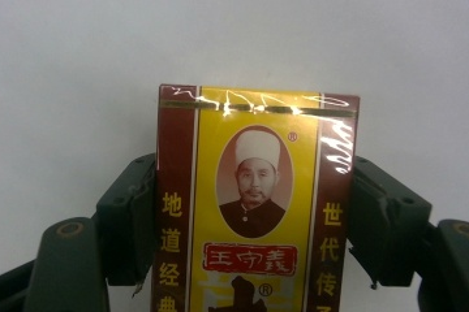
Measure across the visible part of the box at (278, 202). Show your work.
Physical size ~ 5.4 cm
Edge pixels: (156, 197), (348, 205)
Size in pixels = sqrt((348 - 156)**2 + (205 - 197)**2) = 192 px
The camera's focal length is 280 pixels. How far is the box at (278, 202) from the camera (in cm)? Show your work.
Depth = focal length * physical size / size in pixels = 280 * 5.4 / 192 = 7.9 cm
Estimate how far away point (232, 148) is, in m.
0.077
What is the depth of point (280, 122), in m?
0.076
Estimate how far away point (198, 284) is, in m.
0.083
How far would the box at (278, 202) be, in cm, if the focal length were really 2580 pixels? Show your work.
Depth = focal length * physical size / size in pixels = 2580 * 5.4 / 192 = 72.6 cm
